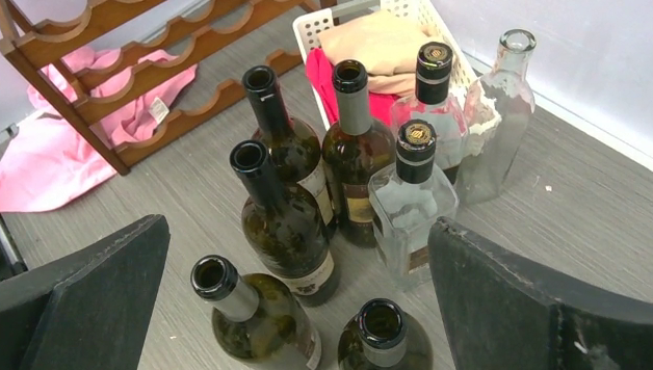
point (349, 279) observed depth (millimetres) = 575
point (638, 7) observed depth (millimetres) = 501
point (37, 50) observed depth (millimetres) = 489
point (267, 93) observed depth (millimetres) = 361
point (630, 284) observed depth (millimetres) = 531
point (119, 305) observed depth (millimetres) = 110
